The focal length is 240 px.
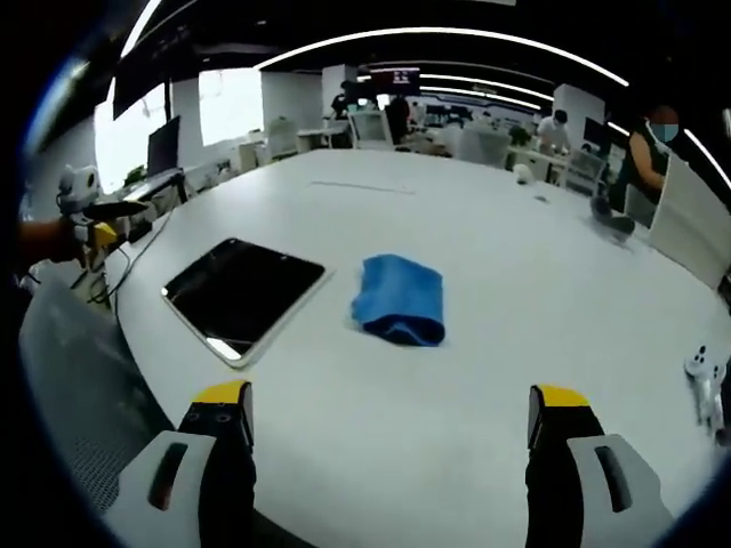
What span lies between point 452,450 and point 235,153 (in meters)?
5.584

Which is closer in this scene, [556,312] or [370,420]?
[370,420]

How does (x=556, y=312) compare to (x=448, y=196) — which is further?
(x=448, y=196)

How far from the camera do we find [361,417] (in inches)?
6.11

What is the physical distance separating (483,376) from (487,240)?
24.9cm

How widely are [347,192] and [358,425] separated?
0.503 meters

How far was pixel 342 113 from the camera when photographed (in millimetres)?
3857

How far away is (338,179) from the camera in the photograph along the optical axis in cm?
64.0

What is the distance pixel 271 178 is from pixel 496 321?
79.2 centimetres

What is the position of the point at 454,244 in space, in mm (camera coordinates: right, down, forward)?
(110, -51, 347)

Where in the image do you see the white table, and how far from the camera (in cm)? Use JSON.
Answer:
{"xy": [548, 308], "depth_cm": 23.8}

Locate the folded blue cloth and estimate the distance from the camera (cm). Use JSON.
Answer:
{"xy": [401, 299], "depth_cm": 21.6}

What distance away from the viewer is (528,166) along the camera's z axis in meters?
2.139

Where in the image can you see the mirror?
(242,293)

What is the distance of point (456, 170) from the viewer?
0.783m

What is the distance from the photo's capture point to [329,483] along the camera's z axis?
11.3 cm

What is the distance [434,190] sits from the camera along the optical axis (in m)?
0.564

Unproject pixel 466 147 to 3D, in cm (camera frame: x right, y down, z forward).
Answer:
(68.9, -105.0, 163.5)

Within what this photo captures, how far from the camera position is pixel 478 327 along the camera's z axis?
0.729 ft

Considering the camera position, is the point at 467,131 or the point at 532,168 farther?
the point at 532,168
